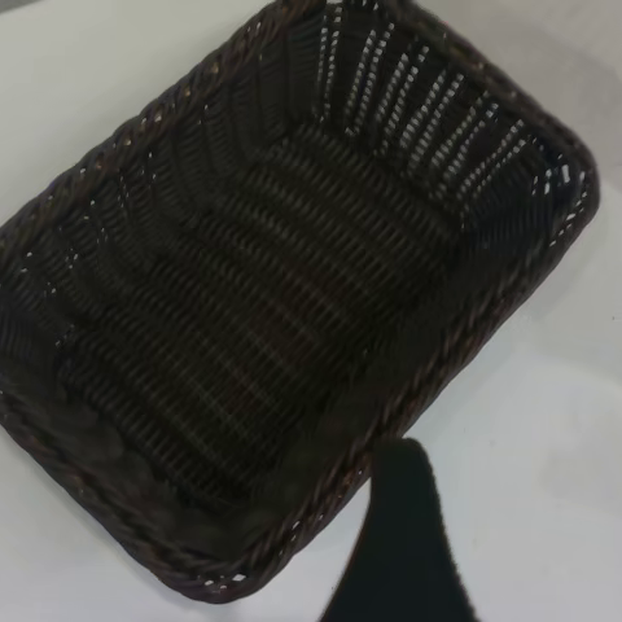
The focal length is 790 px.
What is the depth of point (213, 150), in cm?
45.6
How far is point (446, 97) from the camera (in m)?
0.449
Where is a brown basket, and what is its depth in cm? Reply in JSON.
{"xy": [237, 298], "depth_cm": 46.8}
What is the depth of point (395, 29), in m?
0.441
